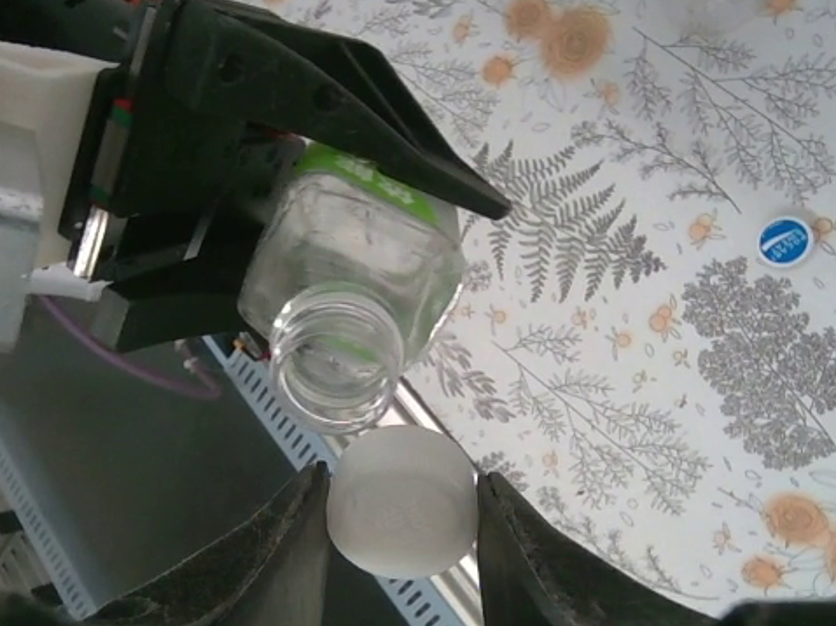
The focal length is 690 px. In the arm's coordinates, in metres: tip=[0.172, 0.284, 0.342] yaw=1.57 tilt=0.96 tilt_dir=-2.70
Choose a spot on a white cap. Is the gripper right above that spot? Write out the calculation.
White cap: pixel (403, 500)
Going straight down, the gripper lands at: (402, 479)
Gap right in the image ≈ 0.005 m
Gap up in the image ≈ -0.003 m
Image right, in the arm's axes = (cos(yaw), sin(yaw)) = (cos(1.57), sin(1.57)) = (0.001, 1.000)
Image up, in the arm's axes = (-sin(yaw), cos(yaw)) = (-1.000, 0.001)
Move = gap right × image right + gap up × image up = 0.005 × (0.001, 1.000) + (-0.003) × (-1.000, 0.001) = (0.003, 0.005) m
Goal = tip + move = (0.172, 0.284) + (0.003, 0.005) = (0.175, 0.289) m
Distance to move = √(0.003² + 0.005²) = 0.006 m
Lined up (within 0.02 m)? 0.006 < 0.02, so yes
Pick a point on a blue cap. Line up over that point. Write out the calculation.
Blue cap: pixel (787, 236)
Going straight down, the gripper lands at: (402, 479)
Gap right in the image ≈ 0.058 m
Gap up in the image ≈ 0.099 m
Image right, in the arm's axes = (cos(yaw), sin(yaw)) = (cos(1.57), sin(1.57)) = (0.001, 1.000)
Image up, in the arm's axes = (-sin(yaw), cos(yaw)) = (-1.000, 0.001)
Move = gap right × image right + gap up × image up = 0.058 × (0.001, 1.000) + 0.099 × (-1.000, 0.001) = (-0.099, 0.058) m
Goal = tip + move = (0.172, 0.284) + (-0.099, 0.058) = (0.073, 0.342) m
Distance to move = √((-0.099)² + 0.058²) = 0.115 m
Lined up already (within 0.02 m)? 0.115 ≥ 0.02, so no
